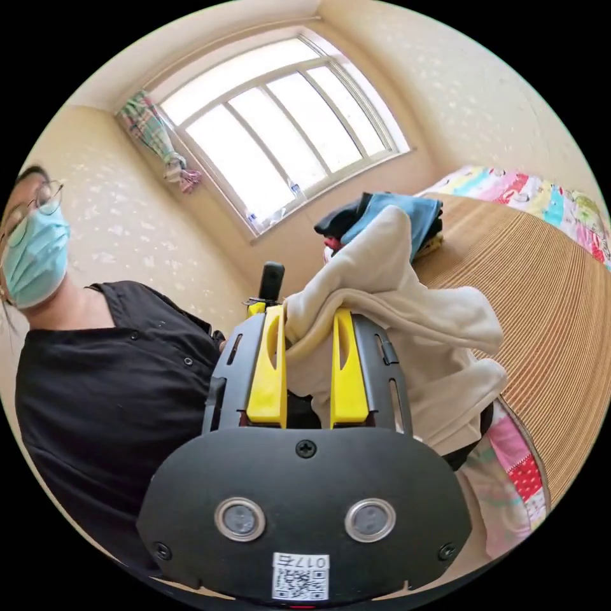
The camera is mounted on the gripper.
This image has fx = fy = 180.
pixel [242, 288] camera range ... 166.3 cm
which farther pixel [276, 181] vs pixel [447, 208] ... pixel [276, 181]
camera range to pixel [201, 212] ... 136.4 cm
which farther pixel [150, 388] vs pixel [177, 285] ... pixel [177, 285]
depth to pixel [196, 334] ... 31.6 cm
